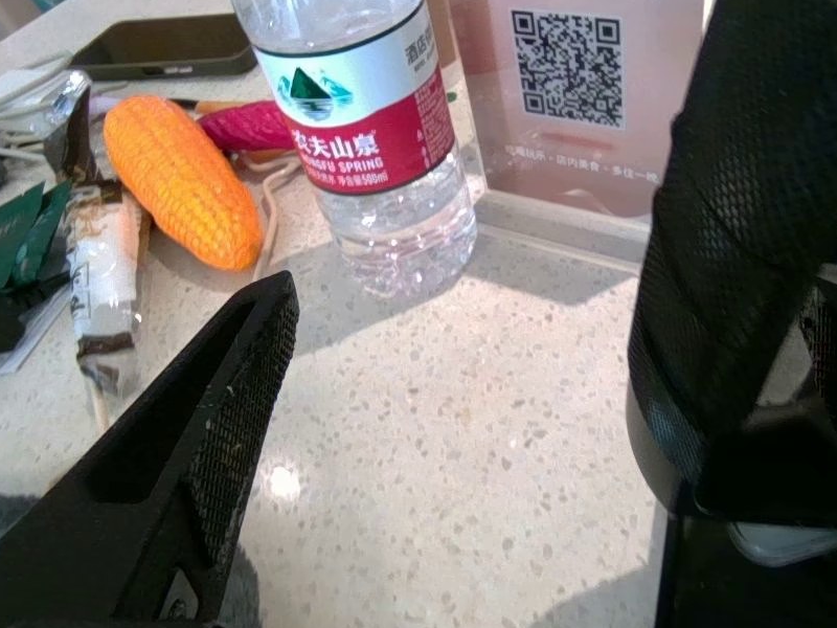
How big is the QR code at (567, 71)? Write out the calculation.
Physical size ≈ 4.1 cm
Edge pixels: (567, 14), (567, 118)
Apparent size = 118 − 14 = 104 px
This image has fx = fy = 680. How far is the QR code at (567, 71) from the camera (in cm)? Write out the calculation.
Distance from the camera = focal length × physical size ÷ apparent size = 680 × 4.1 ÷ 104 = 26.8 cm
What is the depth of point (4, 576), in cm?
6.5
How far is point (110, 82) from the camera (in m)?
0.511
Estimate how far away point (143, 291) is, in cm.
33.4
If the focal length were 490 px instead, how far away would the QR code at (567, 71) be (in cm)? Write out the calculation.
Distance from the camera = focal length × physical size ÷ apparent size = 490 × 4.1 ÷ 104 = 19.3 cm
